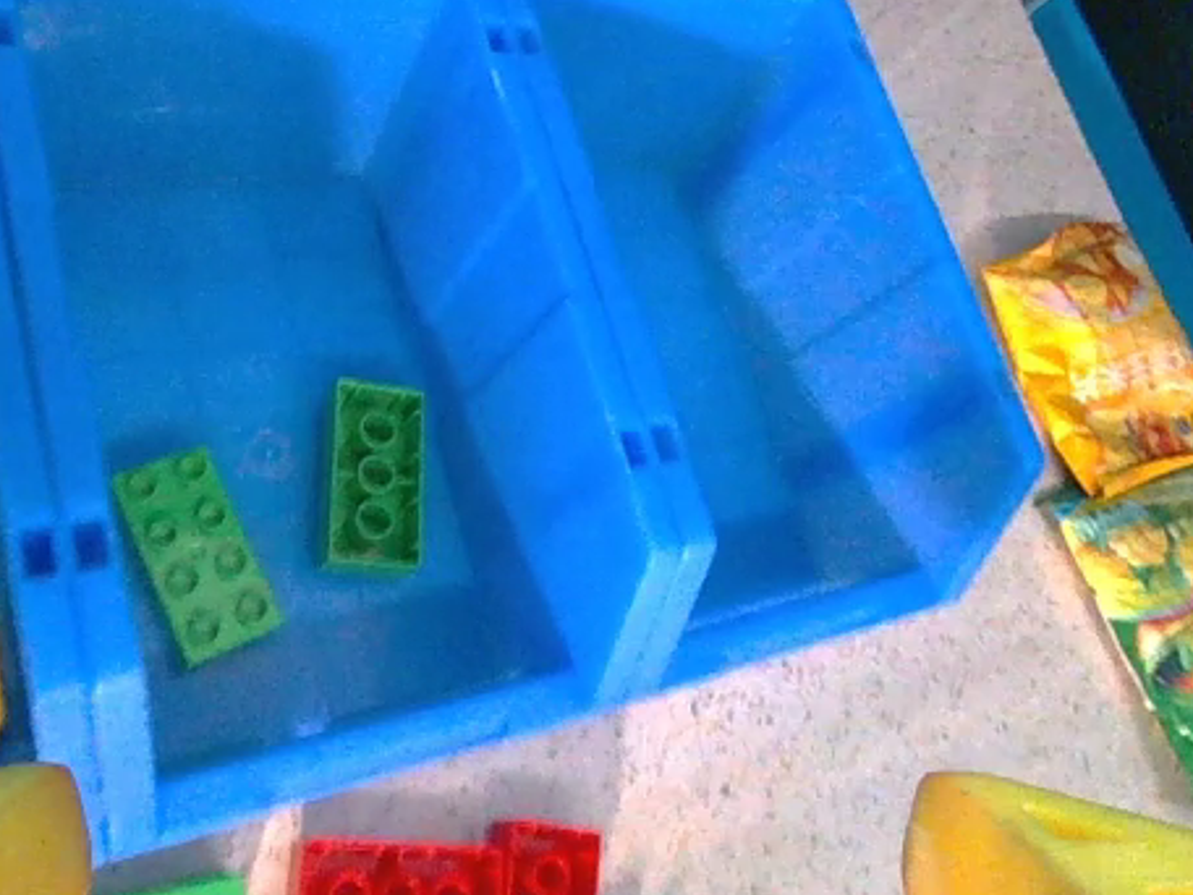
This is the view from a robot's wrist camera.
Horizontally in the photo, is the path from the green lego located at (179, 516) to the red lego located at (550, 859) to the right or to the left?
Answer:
right
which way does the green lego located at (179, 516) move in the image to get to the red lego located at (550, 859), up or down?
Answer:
down
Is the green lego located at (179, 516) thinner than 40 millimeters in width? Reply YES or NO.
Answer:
YES
